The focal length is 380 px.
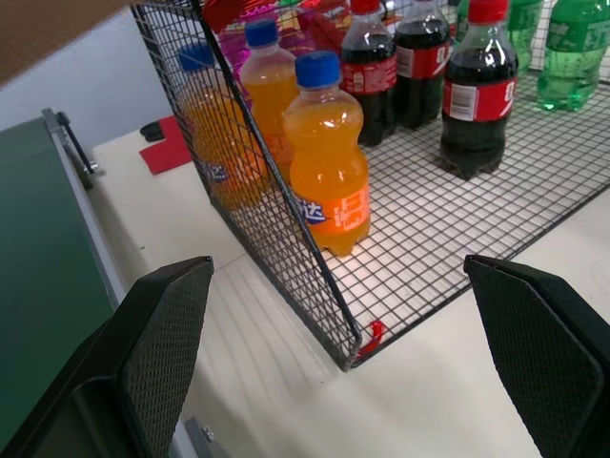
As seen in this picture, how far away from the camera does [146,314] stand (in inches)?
2.67

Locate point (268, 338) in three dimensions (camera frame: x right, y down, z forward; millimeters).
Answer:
(-26, 77, 271)

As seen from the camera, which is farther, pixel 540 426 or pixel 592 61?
pixel 592 61

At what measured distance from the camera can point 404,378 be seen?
0.231 m

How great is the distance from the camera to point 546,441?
0.229 ft

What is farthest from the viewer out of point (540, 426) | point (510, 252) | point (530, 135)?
point (530, 135)

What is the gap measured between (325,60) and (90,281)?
20.8cm

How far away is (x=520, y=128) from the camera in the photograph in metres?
0.422

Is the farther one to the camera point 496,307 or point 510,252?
point 510,252

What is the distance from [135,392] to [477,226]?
12.29 inches

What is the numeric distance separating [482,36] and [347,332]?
0.257m

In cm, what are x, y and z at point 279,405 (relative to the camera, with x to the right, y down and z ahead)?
(-1.5, 10.8, 23.2)

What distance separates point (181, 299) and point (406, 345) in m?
0.199

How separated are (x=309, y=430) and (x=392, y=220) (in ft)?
0.637

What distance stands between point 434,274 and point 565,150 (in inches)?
8.78

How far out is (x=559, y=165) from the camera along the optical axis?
1.186 feet

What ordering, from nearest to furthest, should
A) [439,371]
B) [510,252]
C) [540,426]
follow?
[540,426] < [439,371] < [510,252]

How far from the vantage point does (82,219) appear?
1.011 feet

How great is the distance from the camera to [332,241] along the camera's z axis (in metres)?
0.306

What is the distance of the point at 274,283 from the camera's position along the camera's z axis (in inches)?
12.12

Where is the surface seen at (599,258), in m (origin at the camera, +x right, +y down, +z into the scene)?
(0.218, 0.019, 0.272)

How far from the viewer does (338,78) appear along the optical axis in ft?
0.799

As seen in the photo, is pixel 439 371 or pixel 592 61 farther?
pixel 592 61
